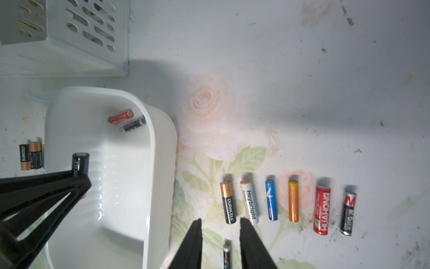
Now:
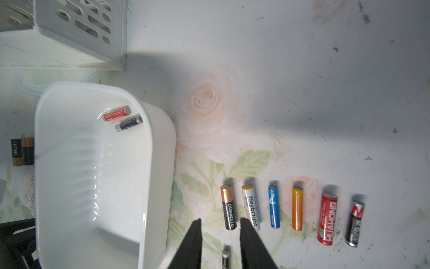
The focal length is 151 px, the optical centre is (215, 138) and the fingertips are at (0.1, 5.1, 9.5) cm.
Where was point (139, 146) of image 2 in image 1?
[142, 147]
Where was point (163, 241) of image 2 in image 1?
[166, 237]
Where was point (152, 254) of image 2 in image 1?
[155, 250]
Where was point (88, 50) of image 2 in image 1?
[95, 58]
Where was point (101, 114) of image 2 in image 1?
[106, 117]
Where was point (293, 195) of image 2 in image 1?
[289, 188]
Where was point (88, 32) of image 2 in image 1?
[94, 41]
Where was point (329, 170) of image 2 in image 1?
[322, 163]
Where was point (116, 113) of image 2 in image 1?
[120, 116]
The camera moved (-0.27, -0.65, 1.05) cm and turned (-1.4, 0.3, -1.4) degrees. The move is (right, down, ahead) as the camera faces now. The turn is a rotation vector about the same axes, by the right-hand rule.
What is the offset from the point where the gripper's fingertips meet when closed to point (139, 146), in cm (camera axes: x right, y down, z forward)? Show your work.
In image 1: (142, 147)
Lens distortion: small
With the camera's turn undone = (142, 147) rotated by (1.4, -0.3, 1.4) degrees = (141, 142)
Disparity in y = 142 − 146 = -4 px, too small to triangulate
Depth by eye ≈ 22.0 cm
Right of the camera = (x − centre x) × depth ÷ focal length = (139 − 215) × 22.0 ÷ 151 = -11.1 cm
Down from the camera = (y − centre y) × depth ÷ focal length = (146 − 138) × 22.0 ÷ 151 = 1.2 cm
From the fingertips = (right, down, depth) − fingertips = (-11.1, 1.2, 22.0) − (0.1, 5.1, 9.5) = (-11.2, -3.9, 12.5) cm
Would the fingertips close on that exact spot? no
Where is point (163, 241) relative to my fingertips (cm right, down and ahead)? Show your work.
In image 1: (166, 237)
Lens distortion: small
With the camera's turn undone = (166, 237) rotated by (1.4, -0.3, 1.4) degrees = (164, 231)
Disparity in y = 231 − 241 = -10 px
Pixels from centre = 231 − 138 = 93 px
Depth = (focal length × move down − pixels from centre × move ahead) ÷ disparity = (151 × (-0.65) − 93 × 1.05) ÷ (-10) = (-98.15 − 97.65) ÷ (-10) = -195.8 ÷ (-10) = 19.6 cm
Right of the camera ≈ -6.8 cm
Down from the camera ≈ 12.5 cm
From the fingertips = (right, down, depth) − fingertips = (-6.8, 12.5, 19.6) − (0.1, 5.1, 9.5) = (-6.9, 7.4, 10.1) cm
Would the fingertips close on that exact spot? no
